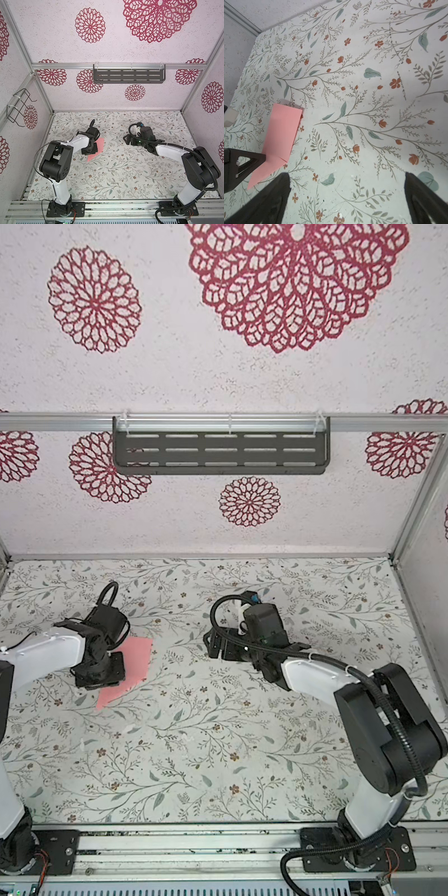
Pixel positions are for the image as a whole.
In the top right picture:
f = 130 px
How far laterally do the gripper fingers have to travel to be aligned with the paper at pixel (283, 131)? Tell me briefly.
About 14.2 cm left.
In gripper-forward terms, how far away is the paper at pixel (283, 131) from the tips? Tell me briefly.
17.2 cm or so.
